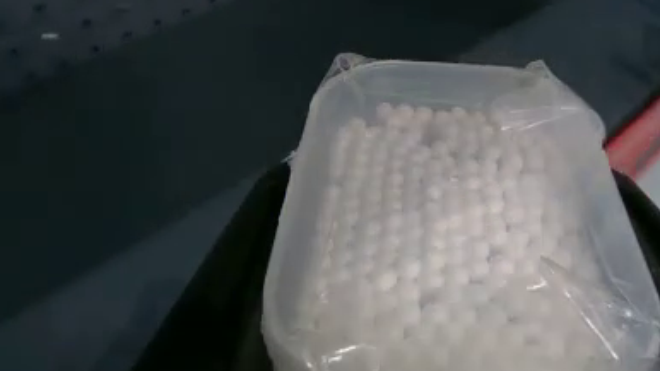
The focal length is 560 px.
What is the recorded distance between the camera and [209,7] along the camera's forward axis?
19.08 inches

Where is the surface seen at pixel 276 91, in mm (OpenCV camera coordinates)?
(-40, -73, 451)

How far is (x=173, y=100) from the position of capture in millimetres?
437

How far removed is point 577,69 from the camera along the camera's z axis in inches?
19.82

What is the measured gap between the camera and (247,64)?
46.3 centimetres

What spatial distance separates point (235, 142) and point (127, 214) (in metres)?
0.088

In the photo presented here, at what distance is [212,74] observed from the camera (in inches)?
17.88

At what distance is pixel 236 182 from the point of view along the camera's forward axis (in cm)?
40.4

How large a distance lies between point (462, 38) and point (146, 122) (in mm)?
278

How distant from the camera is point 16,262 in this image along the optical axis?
36.1 centimetres

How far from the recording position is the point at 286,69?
465 millimetres

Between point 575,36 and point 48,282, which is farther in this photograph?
point 575,36

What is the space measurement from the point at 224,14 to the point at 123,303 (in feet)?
0.841

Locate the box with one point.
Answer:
[455,216]

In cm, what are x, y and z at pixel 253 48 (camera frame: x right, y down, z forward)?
(-6.0, -11.0, 47.3)

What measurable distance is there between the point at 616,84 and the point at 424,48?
18.4 centimetres
